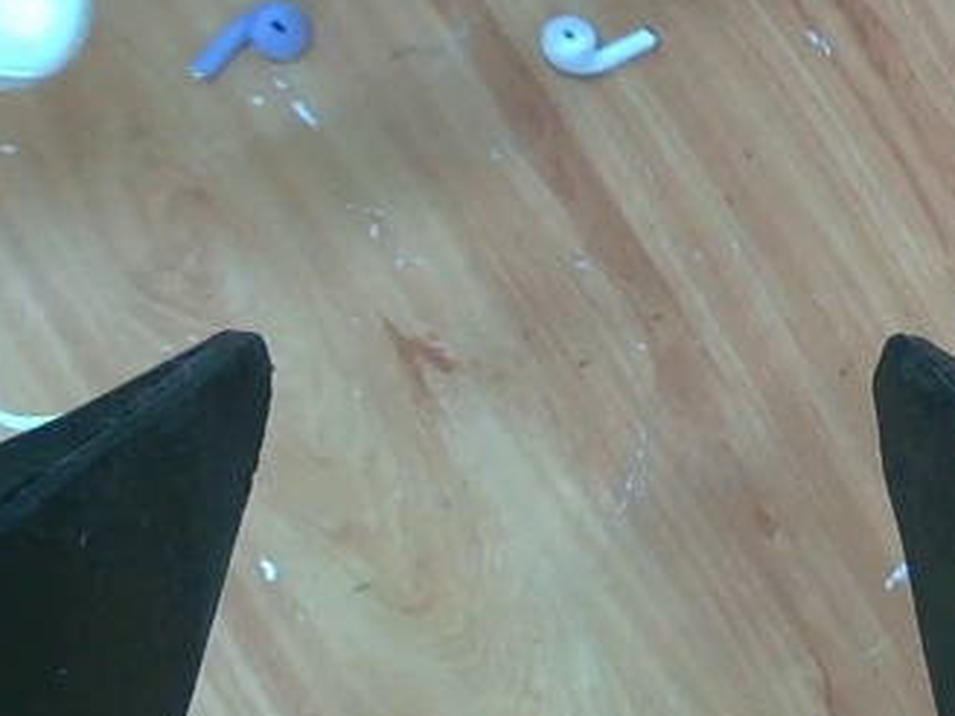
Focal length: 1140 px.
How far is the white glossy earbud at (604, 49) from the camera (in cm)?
33.2
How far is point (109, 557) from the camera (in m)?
0.105
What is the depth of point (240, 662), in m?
0.305
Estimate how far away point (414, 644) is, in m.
0.313
